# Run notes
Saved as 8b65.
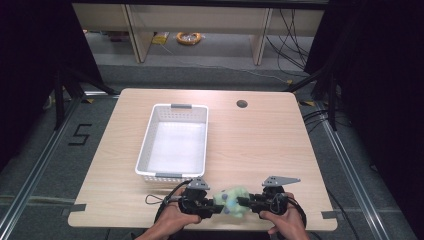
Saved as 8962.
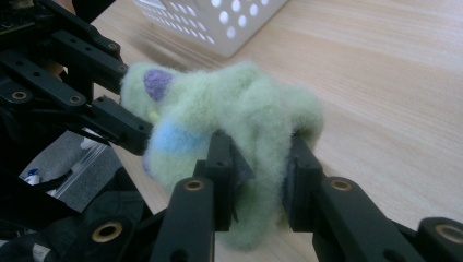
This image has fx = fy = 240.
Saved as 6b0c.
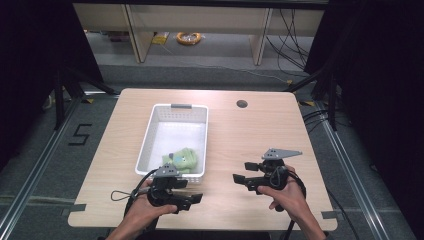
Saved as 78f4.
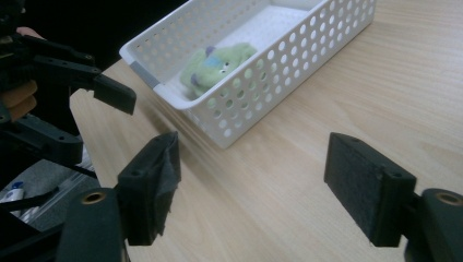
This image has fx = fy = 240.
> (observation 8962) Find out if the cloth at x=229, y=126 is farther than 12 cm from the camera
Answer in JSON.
{"estimate": false}
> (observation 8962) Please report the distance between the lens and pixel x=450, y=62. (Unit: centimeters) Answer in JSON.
{"estimate_cm": 14.1}
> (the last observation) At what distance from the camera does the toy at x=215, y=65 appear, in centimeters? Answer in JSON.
{"estimate_cm": 29.0}
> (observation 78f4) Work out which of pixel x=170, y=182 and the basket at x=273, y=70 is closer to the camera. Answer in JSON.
{"estimate": "pixel x=170, y=182"}
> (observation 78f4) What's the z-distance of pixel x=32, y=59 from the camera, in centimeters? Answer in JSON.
{"estimate_cm": 19.6}
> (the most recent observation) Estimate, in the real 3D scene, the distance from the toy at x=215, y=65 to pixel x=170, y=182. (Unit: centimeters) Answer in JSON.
{"estimate_cm": 23.1}
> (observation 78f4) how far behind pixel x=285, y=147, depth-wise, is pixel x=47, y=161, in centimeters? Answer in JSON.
{"estimate_cm": 122.5}
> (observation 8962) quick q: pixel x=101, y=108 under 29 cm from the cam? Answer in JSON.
{"estimate": true}
